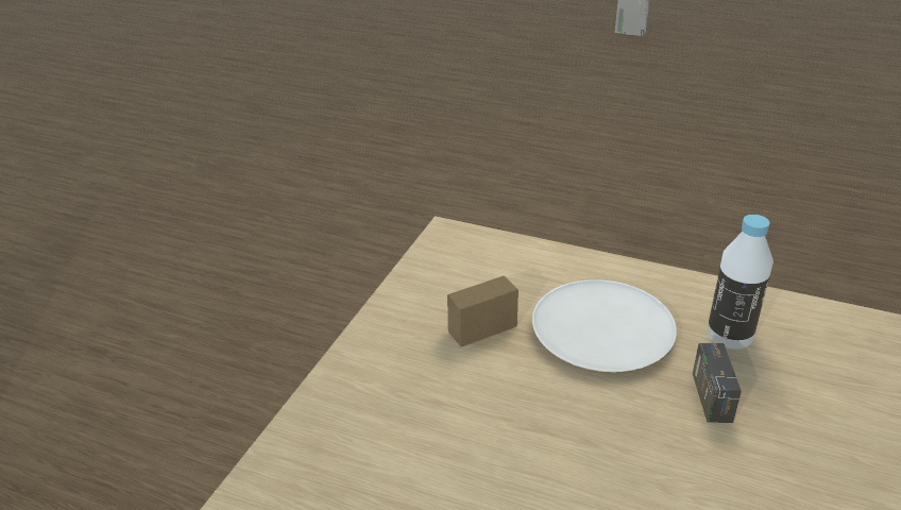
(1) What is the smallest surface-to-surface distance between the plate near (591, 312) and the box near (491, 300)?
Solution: around 2 centimeters
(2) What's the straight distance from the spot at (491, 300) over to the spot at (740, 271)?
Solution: around 31 centimeters
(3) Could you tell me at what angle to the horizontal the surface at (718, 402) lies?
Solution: around 90°
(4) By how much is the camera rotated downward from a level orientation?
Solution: around 35°
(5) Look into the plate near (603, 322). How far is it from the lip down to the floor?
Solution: around 1 centimeter
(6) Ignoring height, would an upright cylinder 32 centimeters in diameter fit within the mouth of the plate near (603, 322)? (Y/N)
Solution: N
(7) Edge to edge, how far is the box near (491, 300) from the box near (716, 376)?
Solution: around 23 centimeters
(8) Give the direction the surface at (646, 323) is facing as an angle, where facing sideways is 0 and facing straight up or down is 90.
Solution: around 90°
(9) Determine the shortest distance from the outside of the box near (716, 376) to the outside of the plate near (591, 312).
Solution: around 4 centimeters
